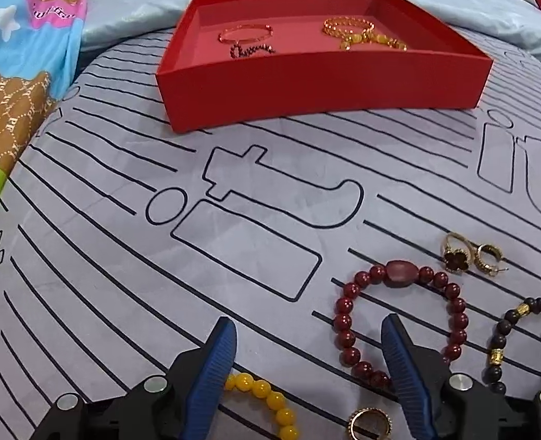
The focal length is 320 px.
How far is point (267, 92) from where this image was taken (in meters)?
0.20

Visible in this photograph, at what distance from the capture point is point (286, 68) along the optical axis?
0.18 metres

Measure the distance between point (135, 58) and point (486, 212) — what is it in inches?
14.81

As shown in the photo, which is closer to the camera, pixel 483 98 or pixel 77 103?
pixel 483 98

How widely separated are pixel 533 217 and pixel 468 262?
71 millimetres

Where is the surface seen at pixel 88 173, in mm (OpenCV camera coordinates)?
(-131, -34, 201)

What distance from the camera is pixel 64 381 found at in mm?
119

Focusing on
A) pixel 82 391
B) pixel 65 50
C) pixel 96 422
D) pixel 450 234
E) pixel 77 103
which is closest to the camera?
pixel 96 422

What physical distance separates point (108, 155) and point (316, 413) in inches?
8.29

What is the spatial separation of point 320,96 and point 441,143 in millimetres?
89

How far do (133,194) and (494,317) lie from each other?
0.21 meters

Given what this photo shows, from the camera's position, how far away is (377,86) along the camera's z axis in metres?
0.20

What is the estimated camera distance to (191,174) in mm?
190

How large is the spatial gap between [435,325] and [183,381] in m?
0.11

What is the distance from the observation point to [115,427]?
0.204 ft

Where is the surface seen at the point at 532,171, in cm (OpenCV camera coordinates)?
(19.0, -3.9, 17.6)

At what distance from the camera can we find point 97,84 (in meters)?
0.29

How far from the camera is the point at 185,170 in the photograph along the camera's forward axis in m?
0.19

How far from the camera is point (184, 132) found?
215 mm

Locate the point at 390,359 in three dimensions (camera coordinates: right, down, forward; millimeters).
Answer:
(42, 49, 100)

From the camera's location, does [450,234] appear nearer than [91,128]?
Yes

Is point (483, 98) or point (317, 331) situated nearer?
point (317, 331)

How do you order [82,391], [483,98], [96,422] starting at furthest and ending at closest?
[483,98] → [82,391] → [96,422]
